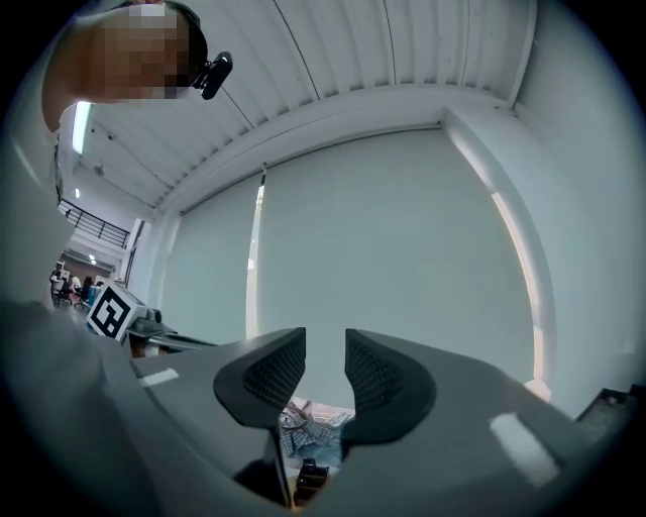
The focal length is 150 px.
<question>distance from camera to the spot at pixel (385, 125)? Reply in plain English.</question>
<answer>The camera sees the spot at pixel (385, 125) at a depth of 106.5 cm.</answer>
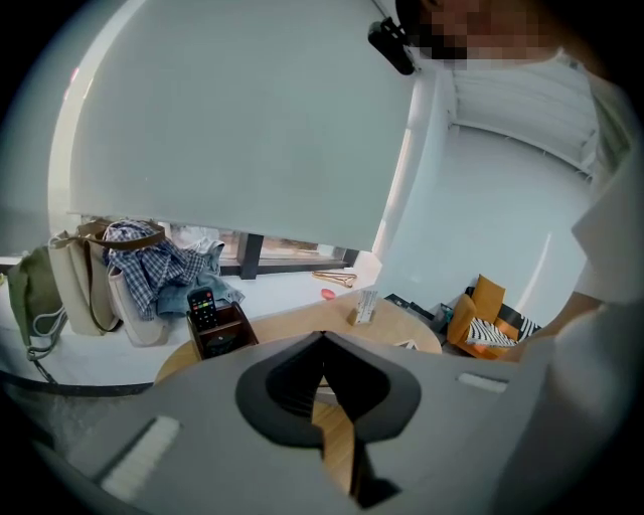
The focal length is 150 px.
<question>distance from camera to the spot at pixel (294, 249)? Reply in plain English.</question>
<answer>The camera sees the spot at pixel (294, 249) at a depth of 110.2 cm.</answer>
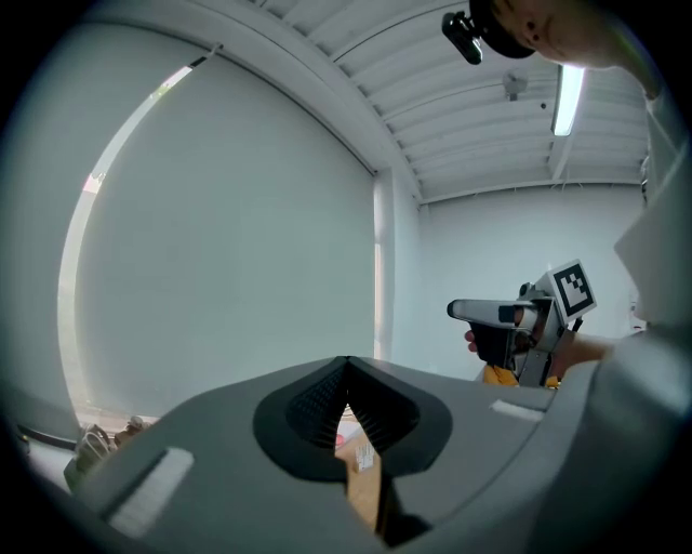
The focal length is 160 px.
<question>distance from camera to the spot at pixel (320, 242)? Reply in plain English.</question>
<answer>The camera sees the spot at pixel (320, 242) at a depth of 97.2 cm.</answer>
